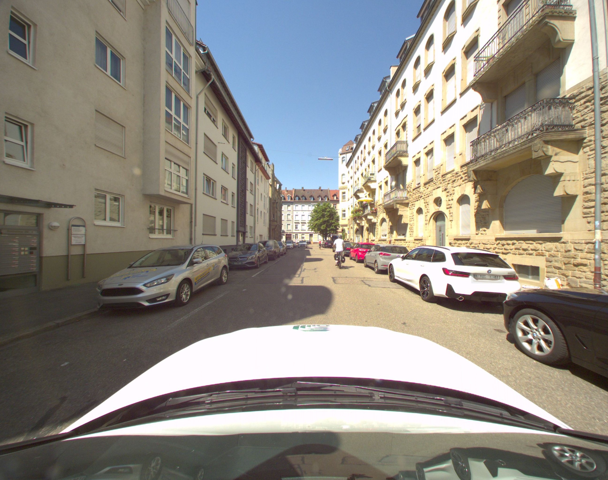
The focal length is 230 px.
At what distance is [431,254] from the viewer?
608 centimetres

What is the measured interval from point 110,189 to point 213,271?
5.47m

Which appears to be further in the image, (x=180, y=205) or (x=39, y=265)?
(x=180, y=205)

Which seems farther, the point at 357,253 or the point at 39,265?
the point at 357,253

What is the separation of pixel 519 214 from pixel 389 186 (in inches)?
531

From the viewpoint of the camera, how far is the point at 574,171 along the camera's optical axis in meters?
6.56

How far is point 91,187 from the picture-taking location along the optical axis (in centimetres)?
784

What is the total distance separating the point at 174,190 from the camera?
38.3ft

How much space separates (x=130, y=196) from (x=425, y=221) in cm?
1599

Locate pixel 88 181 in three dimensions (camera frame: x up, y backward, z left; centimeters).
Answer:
(192, -778, 751)

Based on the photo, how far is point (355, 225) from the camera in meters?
36.9

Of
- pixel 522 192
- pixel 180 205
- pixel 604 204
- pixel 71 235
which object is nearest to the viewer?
pixel 604 204

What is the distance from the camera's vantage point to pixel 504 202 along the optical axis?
9.16m

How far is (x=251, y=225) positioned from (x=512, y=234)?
25.7 meters

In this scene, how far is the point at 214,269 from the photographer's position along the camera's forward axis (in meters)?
7.32

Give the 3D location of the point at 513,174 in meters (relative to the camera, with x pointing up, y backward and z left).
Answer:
(2.38, -8.55, -7.70)

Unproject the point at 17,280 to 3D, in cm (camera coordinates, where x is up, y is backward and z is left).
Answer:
(-118, -656, 839)

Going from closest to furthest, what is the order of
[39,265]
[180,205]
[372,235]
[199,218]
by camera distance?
[39,265]
[180,205]
[199,218]
[372,235]

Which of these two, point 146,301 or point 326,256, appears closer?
point 146,301

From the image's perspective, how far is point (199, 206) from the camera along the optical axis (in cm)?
1517

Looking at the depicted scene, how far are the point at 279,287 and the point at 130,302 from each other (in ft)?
12.6

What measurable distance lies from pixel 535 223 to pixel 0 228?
51.8ft

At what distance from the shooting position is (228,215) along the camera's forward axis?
20.7 metres
